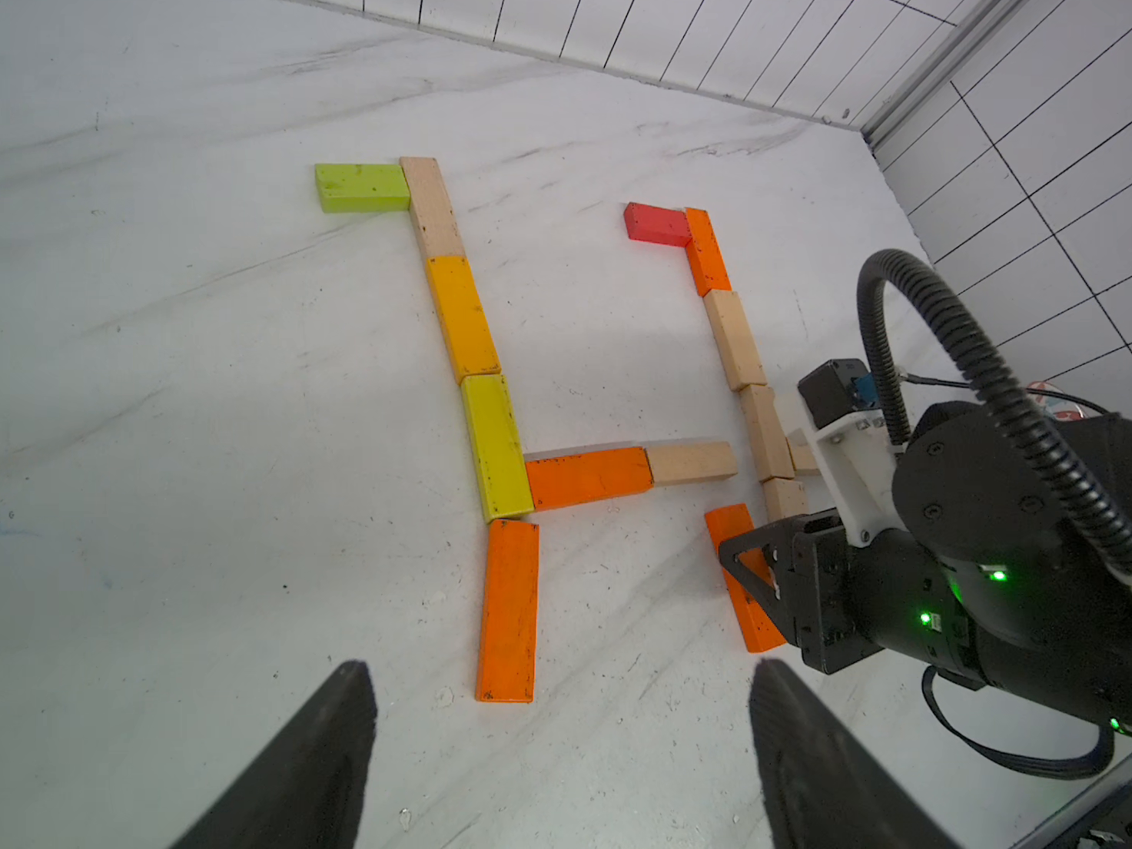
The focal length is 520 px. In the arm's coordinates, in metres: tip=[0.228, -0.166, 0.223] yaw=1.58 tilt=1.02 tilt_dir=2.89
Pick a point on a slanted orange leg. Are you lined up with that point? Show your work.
Slanted orange leg: pixel (508, 613)
Where the gripper would land, going straight down: (394, 690)
Offset right in the image ≈ 0.055 m
Offset up in the image ≈ 0.034 m
Image right, in the arm's axes = (cos(yaw), sin(yaw)) = (cos(1.58), sin(1.58)) = (-0.009, 1.000)
Image up, in the arm's axes = (-sin(yaw), cos(yaw)) = (-1.000, -0.009)
Move = offset right × image right + offset up × image up = 0.055 × (-0.009, 1.000) + 0.034 × (-1.000, -0.009) = (-0.034, 0.055) m
Goal = tip + move = (0.228, -0.166) + (-0.034, 0.055) = (0.194, -0.111) m
Distance to move = √((-0.034)² + 0.055²) = 0.065 m
Lined up (within 0.02 m)? 0.065 ≥ 0.02, so no
